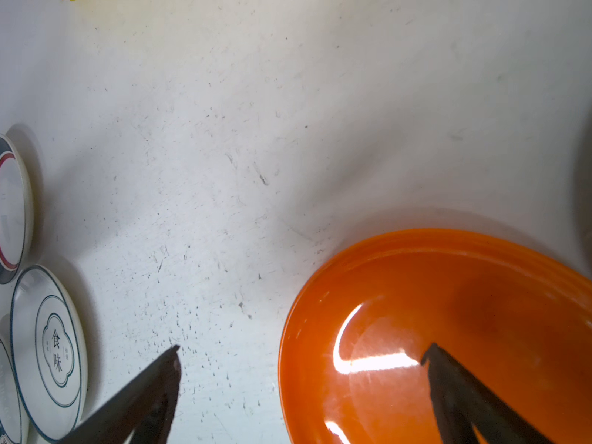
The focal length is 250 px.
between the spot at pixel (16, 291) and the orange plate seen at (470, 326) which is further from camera the spot at pixel (16, 291)
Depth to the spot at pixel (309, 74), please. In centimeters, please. 14.1 cm
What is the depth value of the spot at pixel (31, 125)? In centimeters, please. 32.3 cm
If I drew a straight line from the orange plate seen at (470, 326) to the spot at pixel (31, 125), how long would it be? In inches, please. 19.1 in
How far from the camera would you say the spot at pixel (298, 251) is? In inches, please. 5.9 in
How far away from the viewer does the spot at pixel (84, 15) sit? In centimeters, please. 25.4 cm
